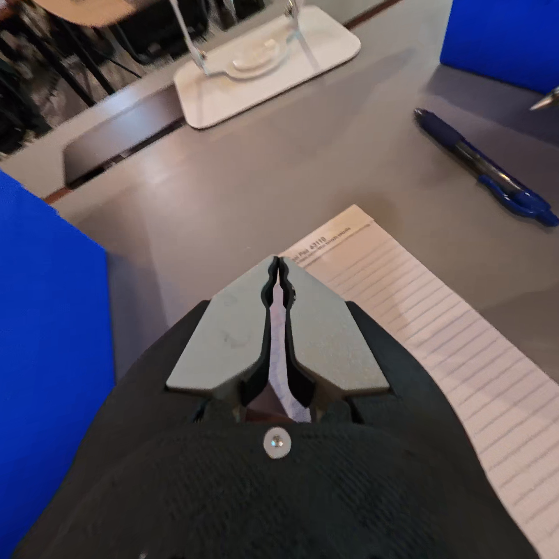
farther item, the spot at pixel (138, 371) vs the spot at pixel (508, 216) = spot at pixel (508, 216)
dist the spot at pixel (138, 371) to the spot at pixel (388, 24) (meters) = 0.432
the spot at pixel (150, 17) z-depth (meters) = 1.244
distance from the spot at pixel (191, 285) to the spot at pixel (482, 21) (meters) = 0.320
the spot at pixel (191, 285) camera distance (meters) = 0.197
